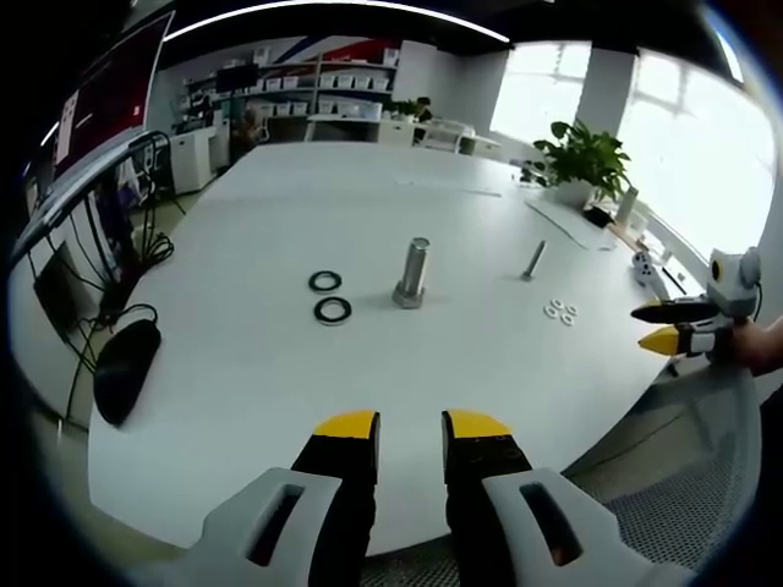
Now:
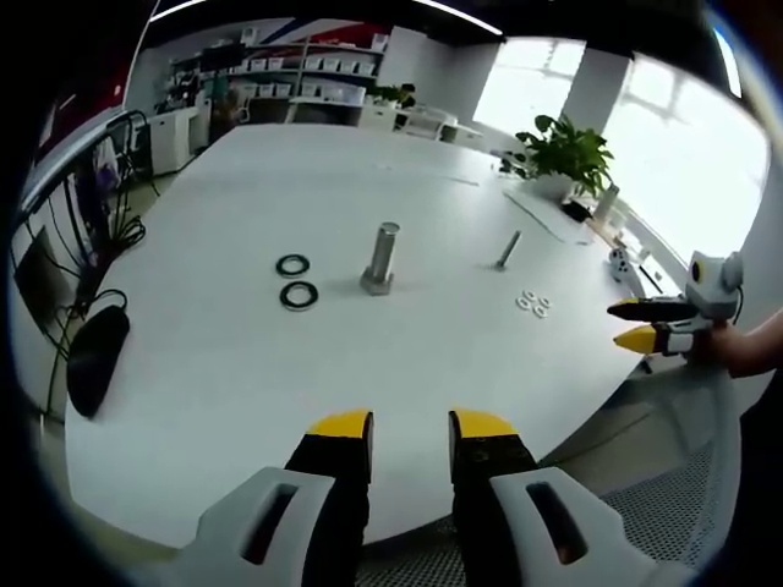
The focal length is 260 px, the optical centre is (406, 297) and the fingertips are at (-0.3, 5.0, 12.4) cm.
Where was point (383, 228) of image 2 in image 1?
[414, 243]
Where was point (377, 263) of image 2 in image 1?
[409, 278]
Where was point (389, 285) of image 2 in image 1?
[421, 298]
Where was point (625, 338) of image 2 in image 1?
[649, 340]
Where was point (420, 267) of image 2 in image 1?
[449, 280]
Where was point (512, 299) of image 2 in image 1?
[539, 308]
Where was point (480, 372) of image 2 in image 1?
[509, 381]
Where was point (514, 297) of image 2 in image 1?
[541, 306]
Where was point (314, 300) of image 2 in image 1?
[348, 315]
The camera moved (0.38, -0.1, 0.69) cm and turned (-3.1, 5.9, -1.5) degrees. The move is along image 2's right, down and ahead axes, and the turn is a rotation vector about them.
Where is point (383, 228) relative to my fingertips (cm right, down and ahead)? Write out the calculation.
Match in image 1: (414, 243)
Lens distortion: small
Corrected for the turn = (414, 243) rotated by (3.1, -5.9, 1.5) degrees = (389, 228)
Disparity in x = 389 − 383 = 6 px, too small to triangulate
Estimated depth ≈ 21.3 cm
Right of the camera ≈ -1.9 cm
Down from the camera ≈ -5.9 cm
Offset = (right, down, depth) − fingertips = (-1.9, -5.9, 21.3) − (-0.3, 5.0, 12.4) = (-1.6, -10.9, 8.9) cm
Between the fingers? no
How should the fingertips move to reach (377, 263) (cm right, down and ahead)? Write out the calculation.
Match in image 1: (409, 278)
Lens distortion: small
Corrected for the turn = (409, 278) rotated by (3.1, -5.9, 1.5) degrees = (383, 263)
Disparity in x = 383 − 377 = 6 px, too small to triangulate
Estimated depth ≈ 23.4 cm
Right of the camera = (x − centre x) × depth / focal length = (377 − 406) × 23.4 / 260 = -2.6 cm
Down from the camera = (y − centre y) × depth / focal length = (263 − 297) × 23.4 / 260 = -3.1 cm
Offset = (right, down, depth) − fingertips = (-2.6, -3.1, 23.4) − (-0.3, 5.0, 12.4) = (-2.3, -8.1, 11.0) cm
Between the fingers? no
